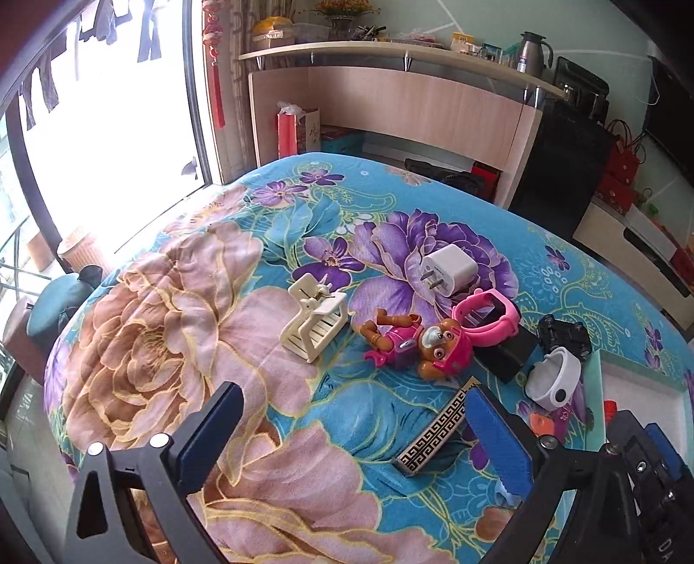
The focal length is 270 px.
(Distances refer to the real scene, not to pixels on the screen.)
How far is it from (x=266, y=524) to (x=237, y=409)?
0.302 ft

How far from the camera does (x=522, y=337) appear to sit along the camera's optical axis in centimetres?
18.2

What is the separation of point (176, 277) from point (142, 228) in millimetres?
1347

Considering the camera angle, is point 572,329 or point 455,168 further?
point 455,168

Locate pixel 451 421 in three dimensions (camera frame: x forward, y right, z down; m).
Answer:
(0.149, 0.063, 0.073)

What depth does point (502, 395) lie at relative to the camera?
0.179 metres

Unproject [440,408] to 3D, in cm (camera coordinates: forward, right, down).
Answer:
(17.3, 6.3, 7.3)

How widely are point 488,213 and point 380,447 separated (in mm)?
352

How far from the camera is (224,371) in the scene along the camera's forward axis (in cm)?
17.7

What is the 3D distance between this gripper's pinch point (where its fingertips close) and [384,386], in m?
0.060

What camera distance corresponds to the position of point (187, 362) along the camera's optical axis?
0.178 meters

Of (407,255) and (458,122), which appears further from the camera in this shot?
(458,122)

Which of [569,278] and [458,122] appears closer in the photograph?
[569,278]

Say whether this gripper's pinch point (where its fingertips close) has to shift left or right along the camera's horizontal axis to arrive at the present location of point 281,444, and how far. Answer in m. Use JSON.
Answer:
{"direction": "left", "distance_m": 0.045}

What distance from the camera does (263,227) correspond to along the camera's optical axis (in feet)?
0.910

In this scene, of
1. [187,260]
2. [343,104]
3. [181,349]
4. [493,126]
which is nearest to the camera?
[181,349]

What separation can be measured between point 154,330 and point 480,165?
1544mm

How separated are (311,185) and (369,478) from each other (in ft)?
1.184

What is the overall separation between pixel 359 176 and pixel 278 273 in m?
0.237

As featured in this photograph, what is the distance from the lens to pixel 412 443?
14.1cm

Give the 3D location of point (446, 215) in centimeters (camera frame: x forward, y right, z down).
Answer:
(32.8, 12.7, -12.2)

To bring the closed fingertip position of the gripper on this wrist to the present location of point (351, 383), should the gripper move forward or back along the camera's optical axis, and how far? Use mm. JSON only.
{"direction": "forward", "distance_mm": 50}

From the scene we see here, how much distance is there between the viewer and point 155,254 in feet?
0.761

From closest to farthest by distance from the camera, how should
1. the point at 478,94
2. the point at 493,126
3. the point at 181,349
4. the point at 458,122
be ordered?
the point at 181,349, the point at 478,94, the point at 493,126, the point at 458,122

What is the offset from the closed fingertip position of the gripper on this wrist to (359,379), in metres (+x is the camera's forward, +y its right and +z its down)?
(0.053, 0.006, 0.017)

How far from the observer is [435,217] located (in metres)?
0.323

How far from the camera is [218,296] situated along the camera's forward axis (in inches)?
8.53
